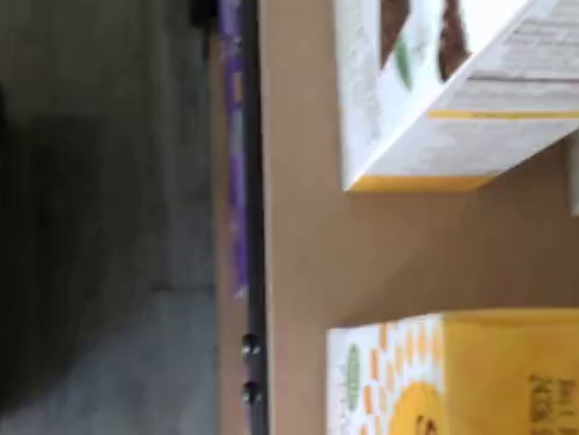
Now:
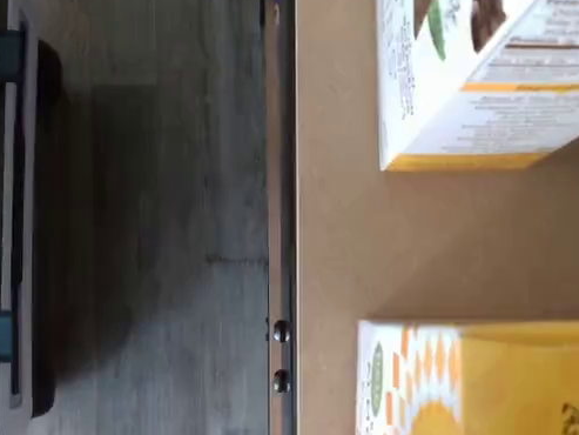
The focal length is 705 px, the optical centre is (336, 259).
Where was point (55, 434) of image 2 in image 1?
out of view
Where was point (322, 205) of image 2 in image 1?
[291, 223]
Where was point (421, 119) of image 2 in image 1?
[386, 142]
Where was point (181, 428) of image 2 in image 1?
out of view
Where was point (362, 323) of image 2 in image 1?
[332, 332]
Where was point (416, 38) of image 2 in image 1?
[382, 71]
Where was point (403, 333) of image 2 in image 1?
[381, 329]
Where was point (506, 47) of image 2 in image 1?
[468, 79]
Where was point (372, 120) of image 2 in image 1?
[336, 145]
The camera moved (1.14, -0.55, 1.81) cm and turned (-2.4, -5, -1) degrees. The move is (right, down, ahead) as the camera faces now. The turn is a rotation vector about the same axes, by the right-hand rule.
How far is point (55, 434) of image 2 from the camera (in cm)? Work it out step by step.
In image 1: out of view, so can't triangulate
Depth by eye ~ 92.2 cm
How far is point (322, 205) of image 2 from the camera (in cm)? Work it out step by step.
In image 1: (291, 223)
Lens distortion: small
Corrected for the turn = (291, 223) rotated by (2.4, 5, 1) degrees = (353, 193)
Parallax in x = 353 - 322 = 31 px
Pixels from centre = 353 - 336 = 17 px
Depth = (focal length * move right - pixels from centre * move ahead) / parallax = (705 * 1.14 - 17 * 1.81) / 31 = (803.7 - 30.77) / 31 = 772.93 / 31 = 24.9 cm
